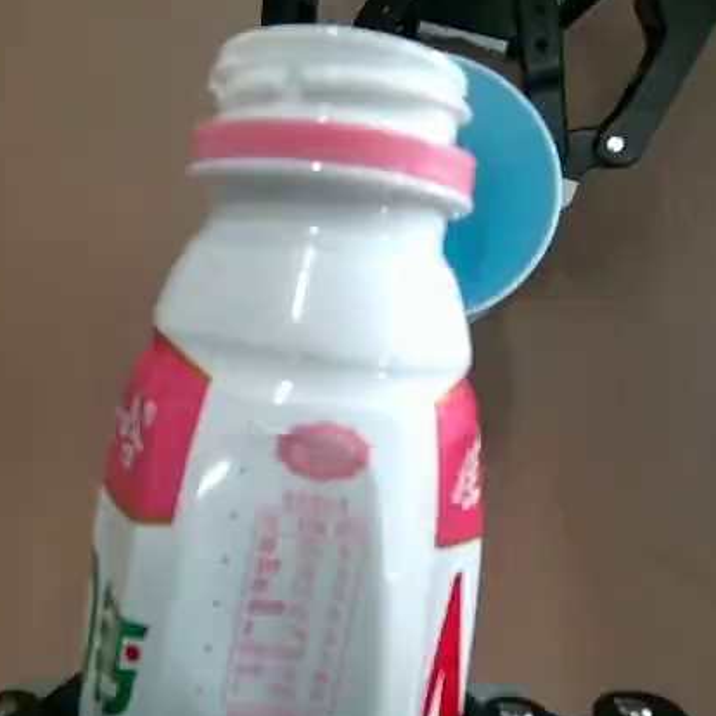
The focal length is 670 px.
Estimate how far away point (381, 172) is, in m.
0.09
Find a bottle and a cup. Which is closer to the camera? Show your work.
Bottle: pixel (310, 512), depth ≈ 8.5 cm
Cup: pixel (514, 184), depth ≈ 18.1 cm
Comparison: 8.5 < 18.1
Answer: bottle
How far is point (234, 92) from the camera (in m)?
0.09
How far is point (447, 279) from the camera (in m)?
0.10
